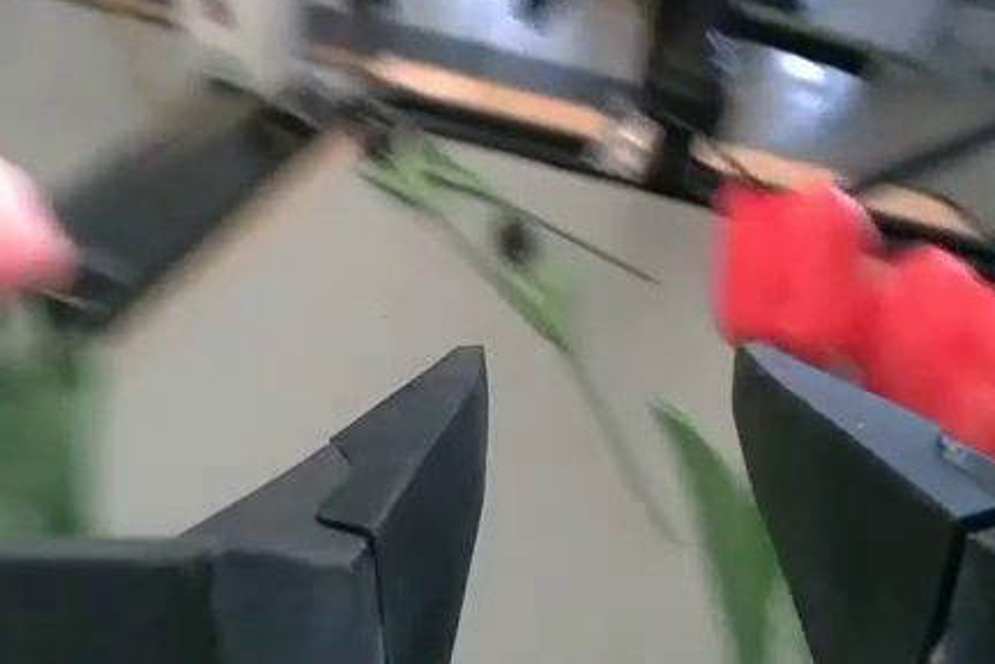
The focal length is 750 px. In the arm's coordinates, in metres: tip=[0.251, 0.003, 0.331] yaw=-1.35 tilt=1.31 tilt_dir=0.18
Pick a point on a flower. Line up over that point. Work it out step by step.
Flower: at (10, 250)
Spot straight below the gripper: below the image
Gap right in the image ~ -0.153 m
Gap up in the image ~ 0.096 m
Image right, in the arm's axes = (cos(yaw), sin(yaw)) = (cos(-1.35), sin(-1.35)) = (0.219, -0.976)
Image up, in the arm's axes = (-sin(yaw), cos(yaw)) = (0.976, 0.219)
Move = gap right * image right + gap up * image up = -0.153 * (0.219, -0.976) + 0.096 * (0.976, 0.219) = (0.060, 0.170) m
New position = tip + move = (0.251, 0.003) + (0.060, 0.170) = (0.311, 0.173) m
Length of the move = sqrt(0.060**2 + 0.170**2) = 0.180 m
Already lined up (within 0.02 m)? 0.180 >= 0.02, so no
